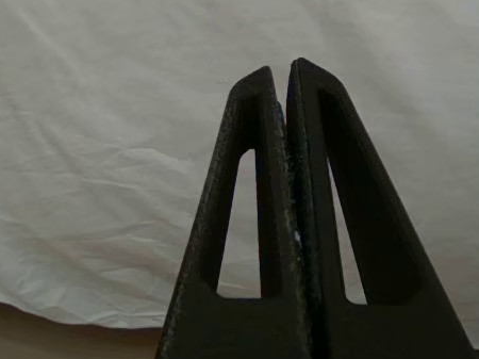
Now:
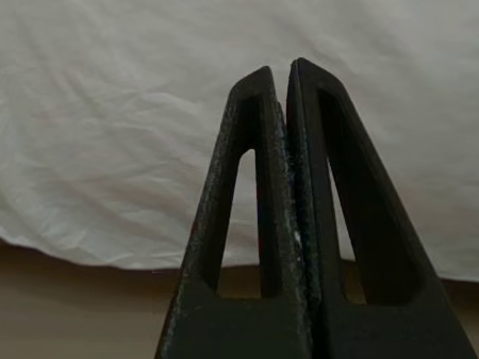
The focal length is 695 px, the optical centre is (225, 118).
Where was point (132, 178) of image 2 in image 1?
[114, 238]
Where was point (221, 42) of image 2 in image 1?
[213, 93]
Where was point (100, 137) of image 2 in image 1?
[78, 195]
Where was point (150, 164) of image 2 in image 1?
[134, 224]
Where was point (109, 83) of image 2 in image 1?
[87, 136]
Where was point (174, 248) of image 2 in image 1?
[161, 309]
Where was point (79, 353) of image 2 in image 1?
out of view
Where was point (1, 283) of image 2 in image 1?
out of view
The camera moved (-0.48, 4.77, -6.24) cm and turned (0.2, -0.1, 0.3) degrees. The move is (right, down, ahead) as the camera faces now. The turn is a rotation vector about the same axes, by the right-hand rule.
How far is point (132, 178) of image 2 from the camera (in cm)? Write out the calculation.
Same point in image 1: (114, 238)
Lens distortion: small
With the camera's turn undone = (114, 238) rotated by (-0.2, 0.1, -0.3) degrees = (116, 241)
Parallax in y = 241 - 178 = 63 px
Pixels from centre = 241 - 118 = 123 px
Depth = (focal length * move down - pixels from centre * move ahead) / parallax = (695 * 4.77 - 123 * (-6.24)) / 63 = (3315.15 - (-767.52)) / 63 = 4082.67 / 63 = 64.8 cm
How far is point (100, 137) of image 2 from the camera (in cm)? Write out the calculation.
Same point in image 1: (78, 195)
Lens distortion: small
With the camera's turn undone = (78, 195) rotated by (-0.2, 0.1, -0.3) degrees = (80, 198)
Parallax in y = 198 - 137 = 61 px
Pixels from centre = 198 - 118 = 80 px
Depth = (focal length * move down - pixels from centre * move ahead) / parallax = (695 * 4.77 - 80 * (-6.24)) / 61 = (3315.15 - (-499.2)) / 61 = 3814.35 / 61 = 62.5 cm
